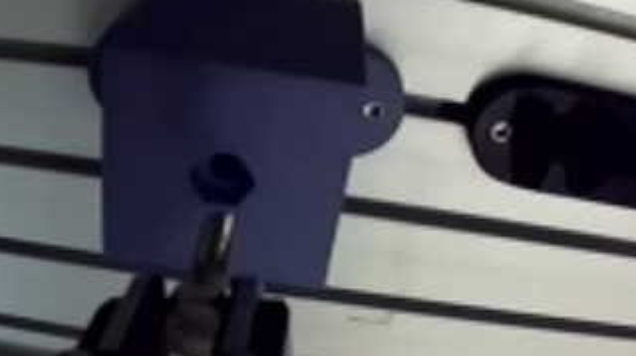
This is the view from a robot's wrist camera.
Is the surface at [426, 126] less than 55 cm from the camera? yes
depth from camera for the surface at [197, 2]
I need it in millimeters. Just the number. 245
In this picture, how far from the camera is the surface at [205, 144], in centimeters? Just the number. 22.1
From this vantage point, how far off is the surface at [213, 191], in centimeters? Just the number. 23.0
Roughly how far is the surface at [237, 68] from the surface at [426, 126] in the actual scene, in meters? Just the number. 0.108
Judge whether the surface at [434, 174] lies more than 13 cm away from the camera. yes
